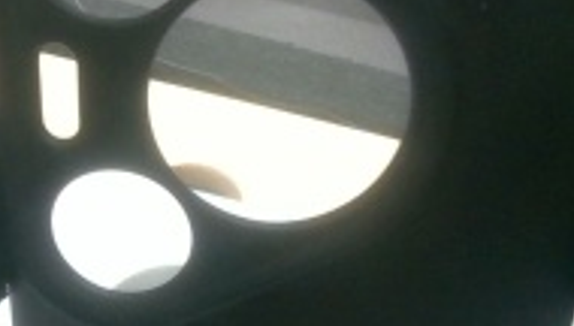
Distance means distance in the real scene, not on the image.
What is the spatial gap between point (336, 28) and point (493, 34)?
174.9cm

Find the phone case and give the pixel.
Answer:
(339, 125)

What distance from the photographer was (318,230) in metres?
0.08

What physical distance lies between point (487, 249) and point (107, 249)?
21.7 centimetres

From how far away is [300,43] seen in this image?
5.589 feet

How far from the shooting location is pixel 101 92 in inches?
2.93

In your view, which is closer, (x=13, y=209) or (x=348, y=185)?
(x=13, y=209)

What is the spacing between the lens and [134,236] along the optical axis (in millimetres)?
283

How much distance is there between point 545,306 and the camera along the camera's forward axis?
91mm

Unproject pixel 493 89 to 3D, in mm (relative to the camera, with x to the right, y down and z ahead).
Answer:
(23, -8, 75)

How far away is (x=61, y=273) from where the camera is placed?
0.08 m

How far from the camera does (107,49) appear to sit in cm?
7.3

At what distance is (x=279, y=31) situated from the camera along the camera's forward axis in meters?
1.73

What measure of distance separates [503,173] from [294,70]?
1545 millimetres

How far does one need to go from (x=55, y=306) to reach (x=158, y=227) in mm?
209

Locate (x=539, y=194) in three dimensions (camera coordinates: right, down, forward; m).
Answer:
(0.030, 0.004, 0.083)

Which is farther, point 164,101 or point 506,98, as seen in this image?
point 164,101

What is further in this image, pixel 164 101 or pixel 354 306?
pixel 164 101
